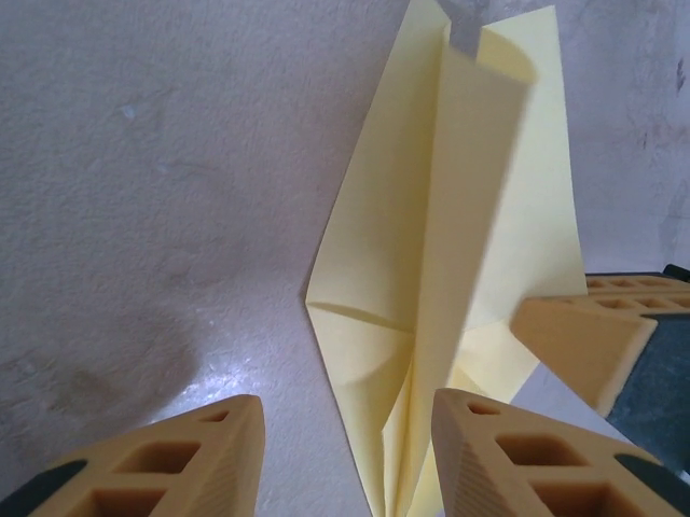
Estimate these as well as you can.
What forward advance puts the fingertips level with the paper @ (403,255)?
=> Close to 0.056 meters.
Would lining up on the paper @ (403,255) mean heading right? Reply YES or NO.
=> YES.
